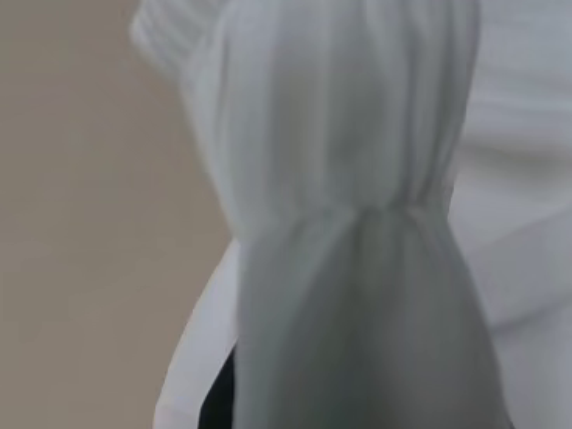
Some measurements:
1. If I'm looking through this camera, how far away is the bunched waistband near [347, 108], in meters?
It's roughly 0.097 m from the lens.
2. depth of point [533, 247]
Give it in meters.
Approximately 0.193 m.
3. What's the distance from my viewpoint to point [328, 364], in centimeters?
Roughly 8.1 cm.
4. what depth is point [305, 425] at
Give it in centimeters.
Close to 7.7 cm.
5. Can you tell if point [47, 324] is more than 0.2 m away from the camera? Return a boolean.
true
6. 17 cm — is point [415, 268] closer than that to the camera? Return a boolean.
true
